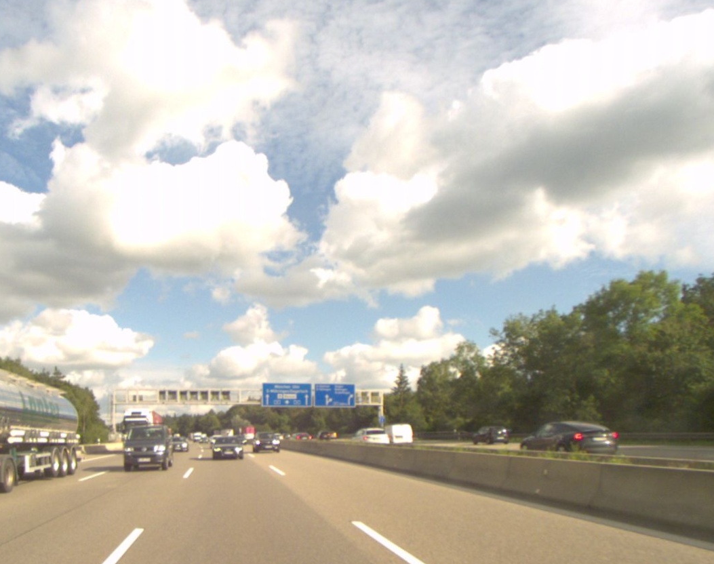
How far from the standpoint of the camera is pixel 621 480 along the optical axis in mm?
10916

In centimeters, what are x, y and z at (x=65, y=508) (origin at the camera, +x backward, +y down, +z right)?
(-1238, 498, -662)

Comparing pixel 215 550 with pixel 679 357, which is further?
pixel 679 357

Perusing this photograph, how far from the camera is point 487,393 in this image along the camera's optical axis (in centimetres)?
7920

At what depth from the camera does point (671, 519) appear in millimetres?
9542

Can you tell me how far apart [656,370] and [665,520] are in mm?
45559

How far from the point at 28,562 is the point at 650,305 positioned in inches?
2281

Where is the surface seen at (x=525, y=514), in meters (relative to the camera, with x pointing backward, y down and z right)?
(-11.37, 4.21, 2.98)

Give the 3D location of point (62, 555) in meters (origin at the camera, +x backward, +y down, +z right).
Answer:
(-7.18, 3.58, -3.94)

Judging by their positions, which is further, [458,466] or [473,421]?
[473,421]

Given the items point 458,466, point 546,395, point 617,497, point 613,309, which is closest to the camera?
point 617,497

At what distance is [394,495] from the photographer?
1479 centimetres

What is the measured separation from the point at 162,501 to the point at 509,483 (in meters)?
8.09

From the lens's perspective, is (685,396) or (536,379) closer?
(685,396)

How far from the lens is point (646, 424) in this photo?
50769 millimetres

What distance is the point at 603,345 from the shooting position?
2401 inches

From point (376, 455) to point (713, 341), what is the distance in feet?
124

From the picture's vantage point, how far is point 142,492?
15738 millimetres

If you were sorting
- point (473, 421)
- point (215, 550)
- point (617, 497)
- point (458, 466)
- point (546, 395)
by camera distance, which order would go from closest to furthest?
point (215, 550), point (617, 497), point (458, 466), point (546, 395), point (473, 421)

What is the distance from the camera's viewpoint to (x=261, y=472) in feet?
76.8

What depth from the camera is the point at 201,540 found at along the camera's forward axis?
8.50m

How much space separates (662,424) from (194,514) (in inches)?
1813

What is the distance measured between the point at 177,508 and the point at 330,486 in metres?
5.80
